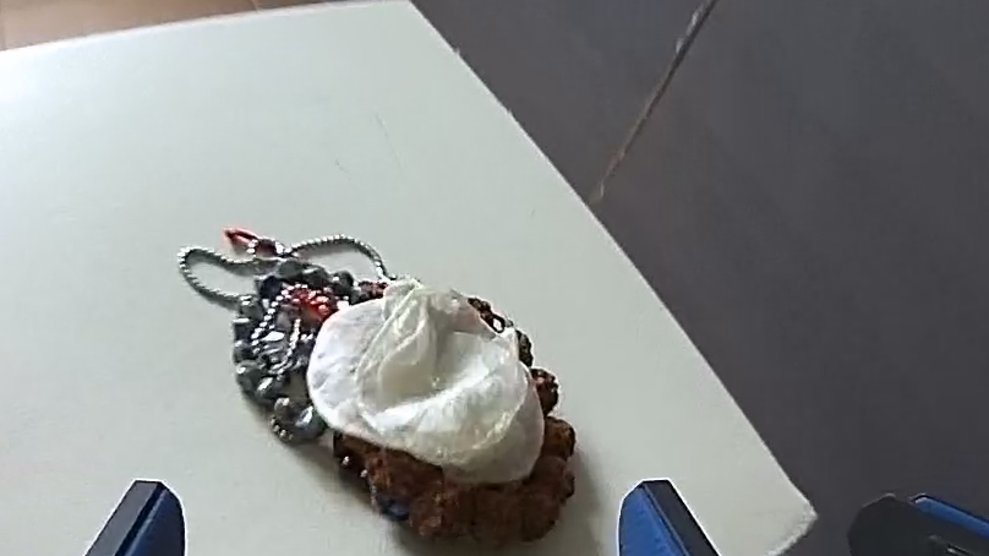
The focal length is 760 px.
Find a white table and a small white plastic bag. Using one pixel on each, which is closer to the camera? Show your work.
White table: pixel (0, 299), depth ≈ 24.5 cm
Small white plastic bag: pixel (422, 385), depth ≈ 22.2 cm
Compare the depths: 22.2 < 24.5
Closer: small white plastic bag
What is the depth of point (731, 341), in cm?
69.3
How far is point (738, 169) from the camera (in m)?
0.642
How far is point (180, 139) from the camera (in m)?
0.316
